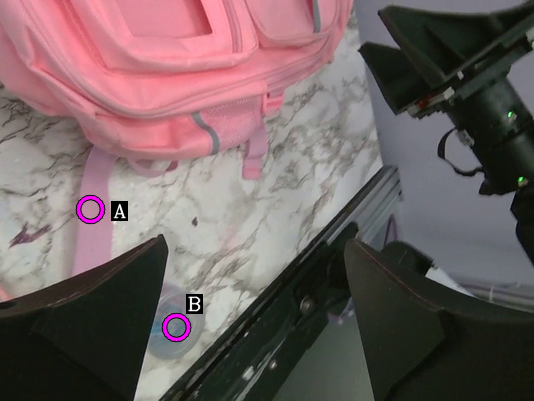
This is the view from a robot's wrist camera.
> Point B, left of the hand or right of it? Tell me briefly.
That's left.
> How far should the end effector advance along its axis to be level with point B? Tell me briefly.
Approx. 17 mm.
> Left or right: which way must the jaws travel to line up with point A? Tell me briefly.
I'd say left.
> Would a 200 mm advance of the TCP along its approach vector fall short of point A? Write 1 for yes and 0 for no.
0
